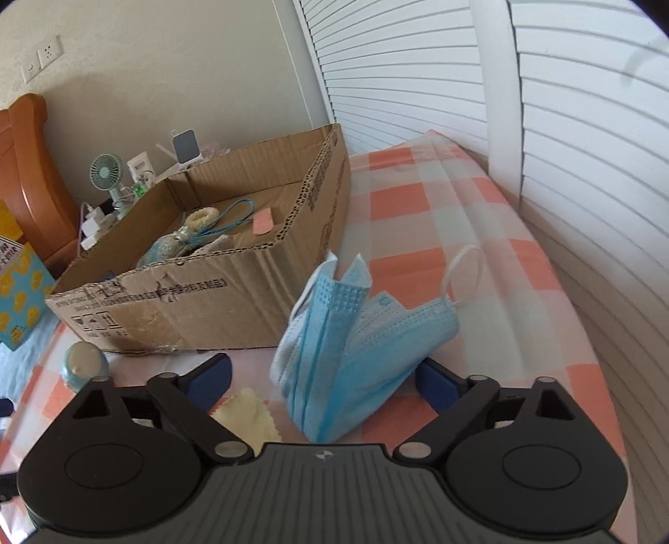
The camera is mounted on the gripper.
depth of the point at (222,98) around 79.3 cm
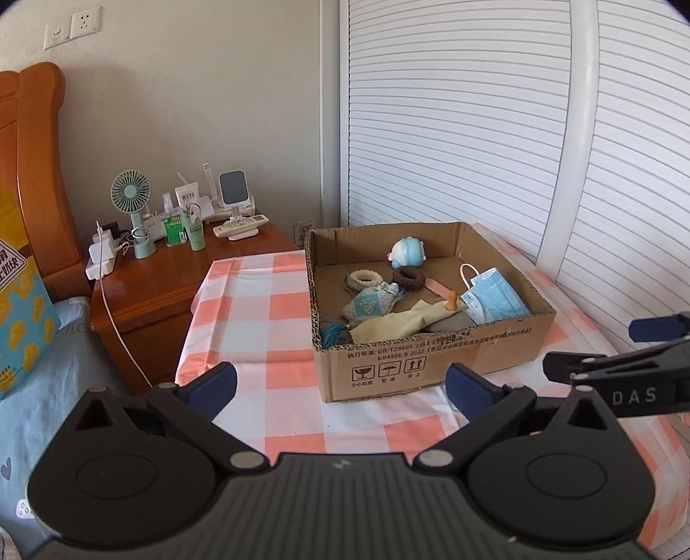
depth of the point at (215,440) around 6.5 cm
